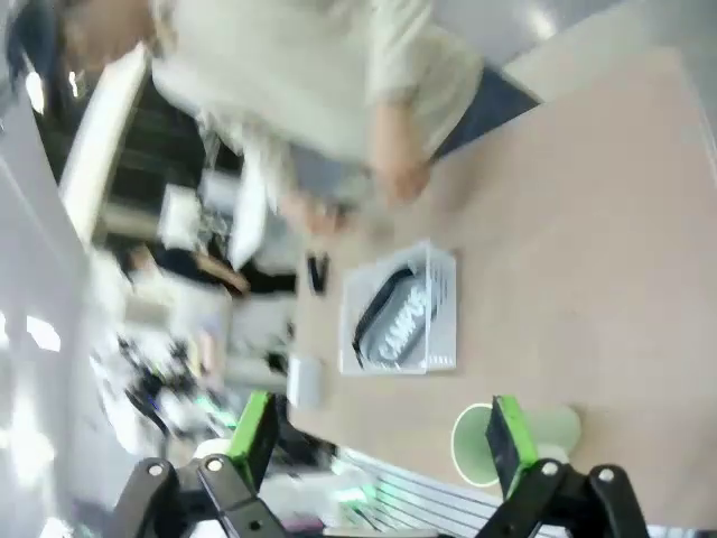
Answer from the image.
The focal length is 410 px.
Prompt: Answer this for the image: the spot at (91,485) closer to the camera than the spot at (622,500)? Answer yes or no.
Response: No.

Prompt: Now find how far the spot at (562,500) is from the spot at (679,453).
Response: Just about 0.38 meters.

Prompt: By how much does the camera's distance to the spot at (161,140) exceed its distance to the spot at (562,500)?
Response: Close to 5.37 meters.

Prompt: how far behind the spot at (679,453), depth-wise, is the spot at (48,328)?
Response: The spot at (48,328) is farther by 3.08 meters.

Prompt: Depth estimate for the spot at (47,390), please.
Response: 3.33 meters or so.

